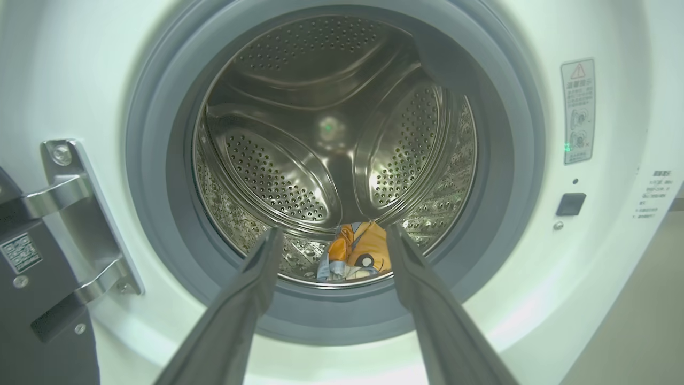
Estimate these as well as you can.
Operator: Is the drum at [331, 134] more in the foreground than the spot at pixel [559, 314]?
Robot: nope
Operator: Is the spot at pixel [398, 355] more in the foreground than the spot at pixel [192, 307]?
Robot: nope
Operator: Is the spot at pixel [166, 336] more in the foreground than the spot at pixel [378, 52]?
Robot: yep
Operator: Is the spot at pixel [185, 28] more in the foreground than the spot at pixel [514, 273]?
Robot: yep
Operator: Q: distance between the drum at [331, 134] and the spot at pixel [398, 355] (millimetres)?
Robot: About 367 mm apart.
